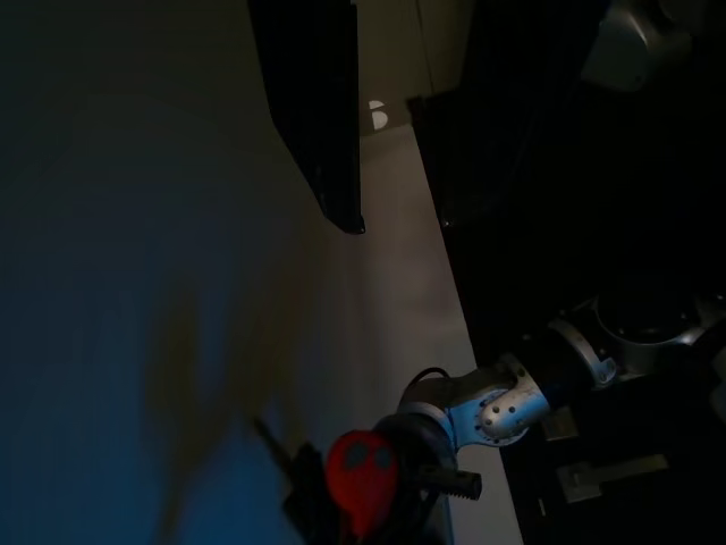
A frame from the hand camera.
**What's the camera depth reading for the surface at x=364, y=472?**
241 millimeters

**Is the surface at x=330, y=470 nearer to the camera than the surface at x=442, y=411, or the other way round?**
the surface at x=330, y=470

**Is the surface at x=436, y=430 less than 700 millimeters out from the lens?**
yep

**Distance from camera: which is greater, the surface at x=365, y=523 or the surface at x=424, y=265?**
the surface at x=424, y=265

